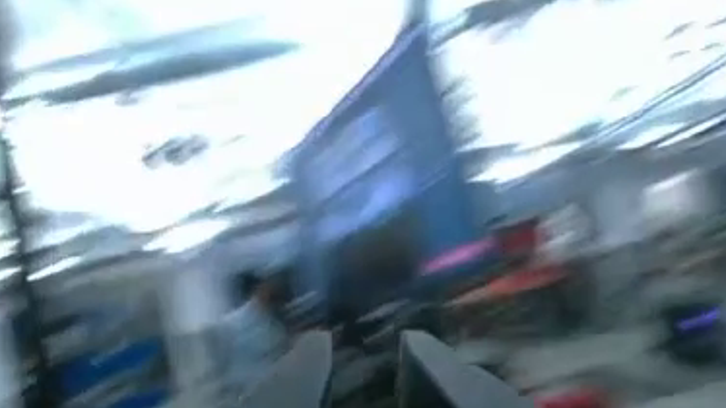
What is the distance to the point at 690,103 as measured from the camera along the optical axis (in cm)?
394.8

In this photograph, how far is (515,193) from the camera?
390.9 cm

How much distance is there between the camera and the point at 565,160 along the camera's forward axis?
3.936 meters

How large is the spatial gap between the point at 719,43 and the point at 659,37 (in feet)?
1.122

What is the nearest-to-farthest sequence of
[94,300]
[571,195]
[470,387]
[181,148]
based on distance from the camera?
[470,387] → [94,300] → [181,148] → [571,195]

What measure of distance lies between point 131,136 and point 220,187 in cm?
57.1

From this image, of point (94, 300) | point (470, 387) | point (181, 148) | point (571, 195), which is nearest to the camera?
point (470, 387)

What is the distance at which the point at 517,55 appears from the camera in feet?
13.032

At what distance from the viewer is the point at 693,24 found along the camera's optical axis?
3977mm

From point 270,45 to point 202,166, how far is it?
2.548 ft

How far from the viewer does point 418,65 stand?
10.469 ft

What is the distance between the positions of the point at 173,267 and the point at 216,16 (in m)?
1.421

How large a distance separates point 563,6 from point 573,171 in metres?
0.998

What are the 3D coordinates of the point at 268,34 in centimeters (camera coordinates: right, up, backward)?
(-54.0, 95.5, -360.1)

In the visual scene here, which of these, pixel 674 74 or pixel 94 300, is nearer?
pixel 94 300

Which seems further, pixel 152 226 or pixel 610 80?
pixel 610 80

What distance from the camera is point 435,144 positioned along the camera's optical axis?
10.304ft

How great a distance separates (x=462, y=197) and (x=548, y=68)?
1365 mm

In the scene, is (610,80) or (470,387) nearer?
(470,387)

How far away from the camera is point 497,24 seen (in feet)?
13.083

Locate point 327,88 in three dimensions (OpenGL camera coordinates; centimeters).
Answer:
(-21.5, 65.6, -366.1)

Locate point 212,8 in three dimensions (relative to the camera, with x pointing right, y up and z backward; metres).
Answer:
(-0.849, 1.088, -3.543)

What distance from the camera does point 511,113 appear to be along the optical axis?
3947 millimetres
